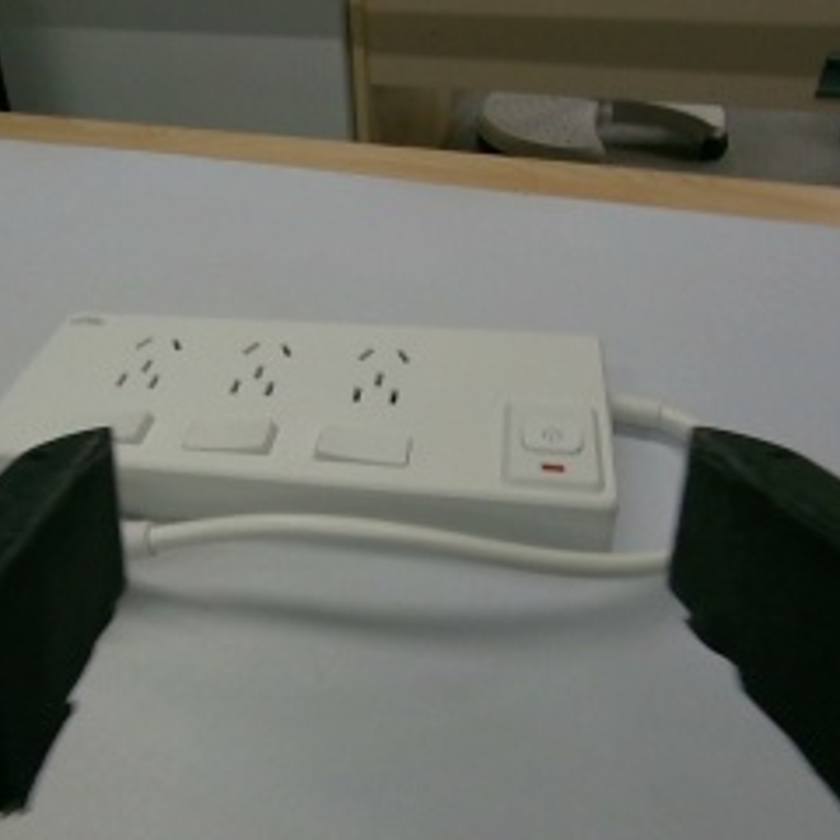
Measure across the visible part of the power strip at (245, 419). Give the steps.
Physical size: about 21.0 cm
Edge pixels: (1, 402), (612, 445)
Size in the image = sqrt((612 - 1)^2 + (445 - 402)^2) = 613 px
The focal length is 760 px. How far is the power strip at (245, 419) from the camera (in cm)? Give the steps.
Distance from the camera = focal length * physical size / size in the image = 760 * 21.0 / 613 = 26.0 cm
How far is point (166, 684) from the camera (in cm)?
20.9
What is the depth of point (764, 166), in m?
1.805
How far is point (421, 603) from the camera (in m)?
0.223
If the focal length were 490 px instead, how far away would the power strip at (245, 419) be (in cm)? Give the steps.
Distance from the camera = focal length * physical size / size in the image = 490 * 21.0 / 613 = 16.8 cm
